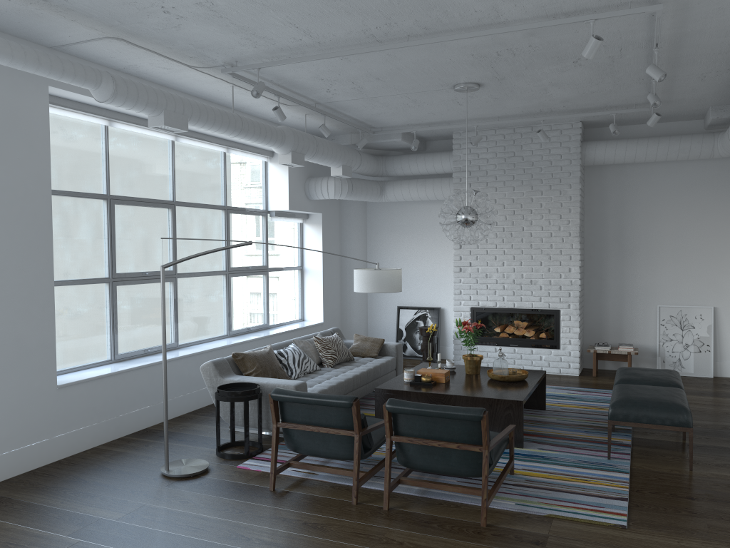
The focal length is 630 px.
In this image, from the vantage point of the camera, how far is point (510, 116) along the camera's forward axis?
7.64 meters

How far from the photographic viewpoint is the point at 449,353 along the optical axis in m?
9.34

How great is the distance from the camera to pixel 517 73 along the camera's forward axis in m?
5.73

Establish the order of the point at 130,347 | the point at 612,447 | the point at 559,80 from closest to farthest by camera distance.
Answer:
the point at 612,447 < the point at 559,80 < the point at 130,347

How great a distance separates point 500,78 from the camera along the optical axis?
19.4 ft

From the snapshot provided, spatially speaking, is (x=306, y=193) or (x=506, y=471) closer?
(x=506, y=471)

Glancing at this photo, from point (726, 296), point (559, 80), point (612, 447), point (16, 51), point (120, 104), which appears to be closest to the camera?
point (16, 51)

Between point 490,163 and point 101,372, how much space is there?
543cm

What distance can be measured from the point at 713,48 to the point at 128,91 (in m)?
4.58

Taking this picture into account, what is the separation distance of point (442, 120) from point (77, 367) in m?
4.99

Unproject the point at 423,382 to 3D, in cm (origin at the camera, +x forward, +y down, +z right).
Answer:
(576, 98, 53)

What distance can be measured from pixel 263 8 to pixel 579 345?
19.2 feet

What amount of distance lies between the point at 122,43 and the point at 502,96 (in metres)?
3.75

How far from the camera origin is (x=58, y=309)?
59.8 feet

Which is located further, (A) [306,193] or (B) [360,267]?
(B) [360,267]

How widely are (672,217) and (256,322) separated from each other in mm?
34015

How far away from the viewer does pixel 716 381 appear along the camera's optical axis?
7685 mm

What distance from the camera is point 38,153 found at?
15.8 feet

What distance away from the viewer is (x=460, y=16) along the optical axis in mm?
4318

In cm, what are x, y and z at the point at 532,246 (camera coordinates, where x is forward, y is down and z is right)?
(824, -36, 218)

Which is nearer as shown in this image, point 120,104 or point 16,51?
point 16,51

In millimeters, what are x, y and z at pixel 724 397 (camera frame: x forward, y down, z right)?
(6883, 1339, 3916)

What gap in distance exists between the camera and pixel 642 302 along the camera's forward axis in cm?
827
